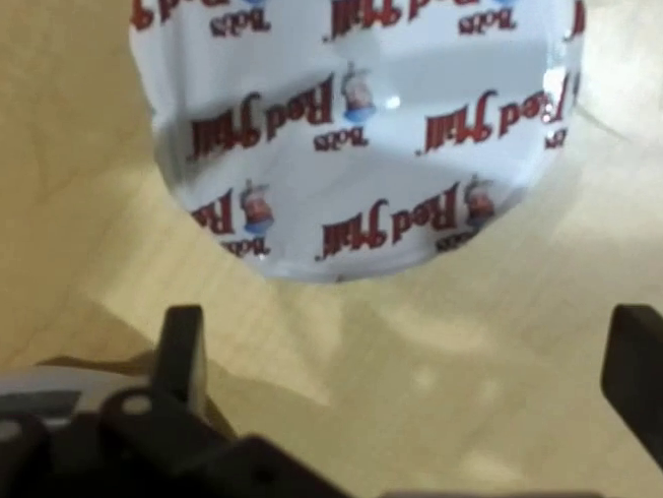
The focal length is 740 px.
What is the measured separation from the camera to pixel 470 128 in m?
0.168

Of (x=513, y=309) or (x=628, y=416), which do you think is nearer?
(x=628, y=416)

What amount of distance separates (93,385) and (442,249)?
0.104 metres

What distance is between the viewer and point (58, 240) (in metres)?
0.249

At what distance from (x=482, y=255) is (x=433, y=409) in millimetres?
66

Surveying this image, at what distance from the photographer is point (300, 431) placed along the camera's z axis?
0.292 m

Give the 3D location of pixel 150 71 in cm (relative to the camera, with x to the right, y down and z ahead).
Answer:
(-3.8, -3.7, 15.3)

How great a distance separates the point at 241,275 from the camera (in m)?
0.264

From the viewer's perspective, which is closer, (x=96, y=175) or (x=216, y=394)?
(x=96, y=175)

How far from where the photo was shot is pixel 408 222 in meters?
0.174

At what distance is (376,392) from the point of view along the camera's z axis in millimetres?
290

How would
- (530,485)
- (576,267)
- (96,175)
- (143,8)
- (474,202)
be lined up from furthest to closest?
(530,485)
(576,267)
(96,175)
(474,202)
(143,8)

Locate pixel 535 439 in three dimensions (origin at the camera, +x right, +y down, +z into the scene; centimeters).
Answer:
(8.2, 7.7, 30.8)

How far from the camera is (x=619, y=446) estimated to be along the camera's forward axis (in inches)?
12.40

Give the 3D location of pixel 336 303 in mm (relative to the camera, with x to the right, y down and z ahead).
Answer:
(1, 20, 273)

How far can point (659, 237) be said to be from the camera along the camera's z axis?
28.0 cm

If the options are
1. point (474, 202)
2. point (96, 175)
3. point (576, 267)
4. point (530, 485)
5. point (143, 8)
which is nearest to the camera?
point (143, 8)

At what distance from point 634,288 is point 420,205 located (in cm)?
14.8

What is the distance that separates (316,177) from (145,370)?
0.139 metres

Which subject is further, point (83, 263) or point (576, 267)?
point (576, 267)

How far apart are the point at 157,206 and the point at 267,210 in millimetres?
95

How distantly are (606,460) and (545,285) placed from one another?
90 mm

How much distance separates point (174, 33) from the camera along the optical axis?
0.150 meters
